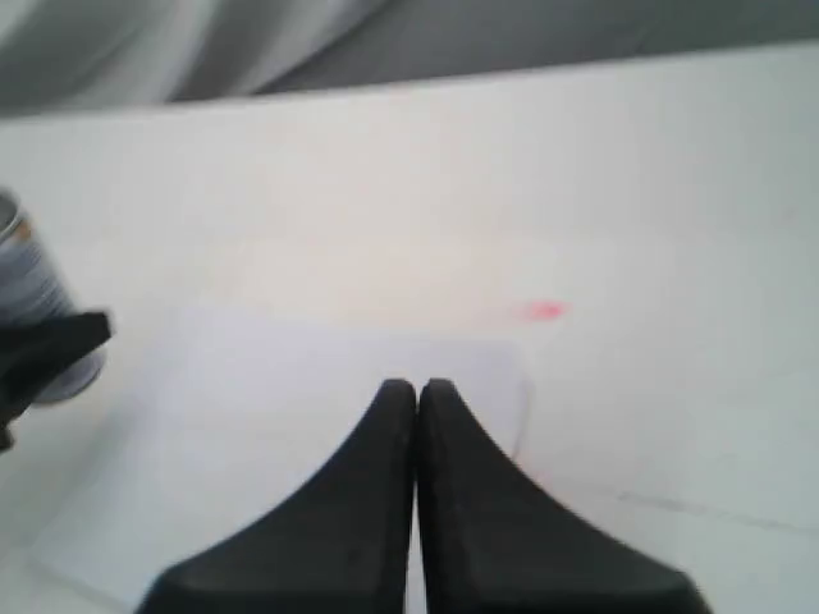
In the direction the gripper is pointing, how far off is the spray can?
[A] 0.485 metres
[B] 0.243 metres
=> B
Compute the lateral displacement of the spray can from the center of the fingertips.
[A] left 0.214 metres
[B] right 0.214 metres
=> A
